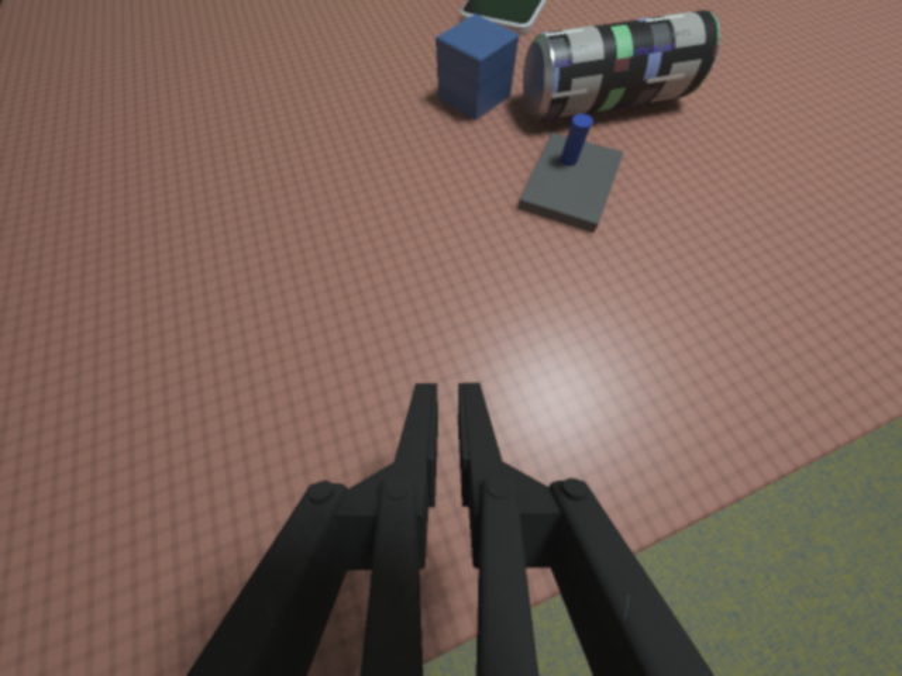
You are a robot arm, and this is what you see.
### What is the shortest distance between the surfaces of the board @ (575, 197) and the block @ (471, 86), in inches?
2.3 inches

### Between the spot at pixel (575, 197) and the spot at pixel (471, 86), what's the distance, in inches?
4.8 inches

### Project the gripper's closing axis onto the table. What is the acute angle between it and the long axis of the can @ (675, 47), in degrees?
12 degrees

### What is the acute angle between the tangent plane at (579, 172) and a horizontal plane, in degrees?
1 degree

